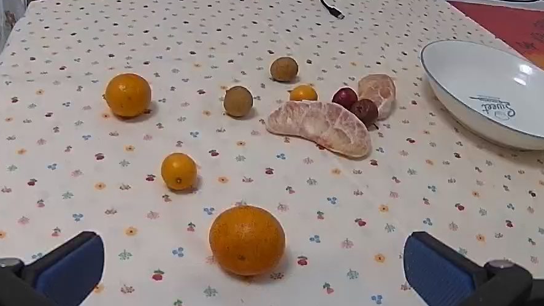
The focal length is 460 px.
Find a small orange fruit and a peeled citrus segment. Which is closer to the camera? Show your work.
Small orange fruit: at (245, 233), depth ≈ 24.8 cm
Peeled citrus segment: at (330, 126), depth ≈ 38.0 cm
Comparison: 24.8 < 38.0
Closer to the camera: small orange fruit
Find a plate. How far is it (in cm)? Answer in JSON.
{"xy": [504, 98], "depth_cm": 48.4}
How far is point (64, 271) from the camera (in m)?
0.108
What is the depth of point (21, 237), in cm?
26.1
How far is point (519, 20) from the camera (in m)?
0.804
